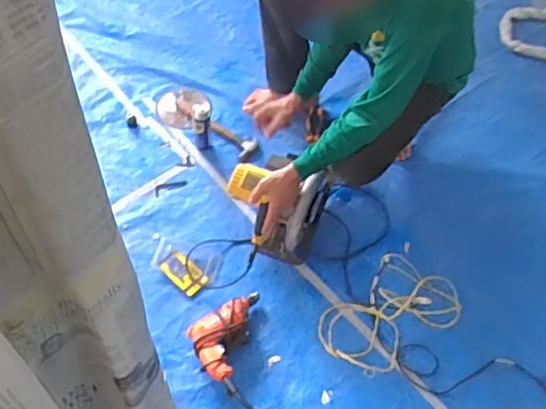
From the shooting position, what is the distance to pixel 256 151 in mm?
1808

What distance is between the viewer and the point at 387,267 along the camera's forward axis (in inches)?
63.66

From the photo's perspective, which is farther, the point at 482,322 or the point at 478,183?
the point at 478,183

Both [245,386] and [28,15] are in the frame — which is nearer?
[28,15]

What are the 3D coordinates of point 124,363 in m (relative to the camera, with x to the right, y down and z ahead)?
(-0.115, 0.123, 0.482)

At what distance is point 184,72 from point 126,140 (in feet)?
1.051

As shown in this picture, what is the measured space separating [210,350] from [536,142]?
1.170 meters

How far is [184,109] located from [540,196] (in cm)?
108.0

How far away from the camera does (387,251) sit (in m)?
1.662

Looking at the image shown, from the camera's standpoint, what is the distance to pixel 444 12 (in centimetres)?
128.6

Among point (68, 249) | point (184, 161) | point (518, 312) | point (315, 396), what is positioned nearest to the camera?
point (68, 249)

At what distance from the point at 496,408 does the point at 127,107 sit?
4.242ft

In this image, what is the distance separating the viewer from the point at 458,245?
1.695m

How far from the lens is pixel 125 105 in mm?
1858

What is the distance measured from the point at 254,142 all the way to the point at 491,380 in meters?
0.895

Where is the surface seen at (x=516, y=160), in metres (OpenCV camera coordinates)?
(0.730, -0.132, 1.852)

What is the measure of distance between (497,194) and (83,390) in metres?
1.520

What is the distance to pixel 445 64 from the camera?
4.764 feet

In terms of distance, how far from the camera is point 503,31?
2.111 m

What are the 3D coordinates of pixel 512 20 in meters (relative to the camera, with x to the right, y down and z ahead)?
(0.813, -0.626, 2.097)

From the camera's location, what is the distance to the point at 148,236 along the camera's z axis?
5.323ft

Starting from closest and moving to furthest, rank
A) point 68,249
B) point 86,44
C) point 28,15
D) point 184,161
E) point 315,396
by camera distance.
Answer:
point 28,15 → point 68,249 → point 315,396 → point 184,161 → point 86,44

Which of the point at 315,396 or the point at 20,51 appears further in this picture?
the point at 315,396
